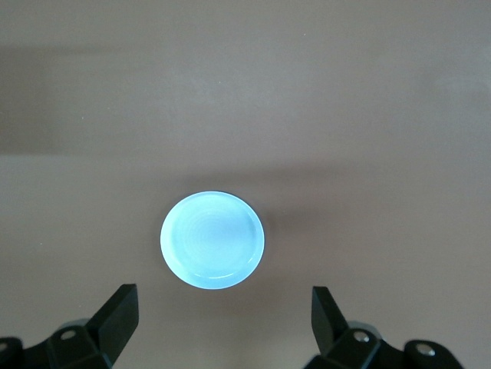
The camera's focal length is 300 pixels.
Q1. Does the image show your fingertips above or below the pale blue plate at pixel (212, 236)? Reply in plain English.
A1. In the image, the fingertips are below the pale blue plate at pixel (212, 236).

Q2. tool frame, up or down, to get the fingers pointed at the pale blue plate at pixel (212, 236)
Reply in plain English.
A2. For pointing at the pale blue plate at pixel (212, 236), the required vertical shift in gripper coordinates is down.

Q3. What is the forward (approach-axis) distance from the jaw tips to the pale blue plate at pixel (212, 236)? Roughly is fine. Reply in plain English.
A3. The approach-axis offset between the TCP and the pale blue plate at pixel (212, 236) is 373 millimeters.

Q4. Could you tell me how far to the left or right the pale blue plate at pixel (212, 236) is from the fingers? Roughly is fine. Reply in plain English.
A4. Compared with the fingertips, the pale blue plate at pixel (212, 236) sits off to the side by 50 millimeters to the left.

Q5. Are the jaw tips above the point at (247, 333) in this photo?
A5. Yes.

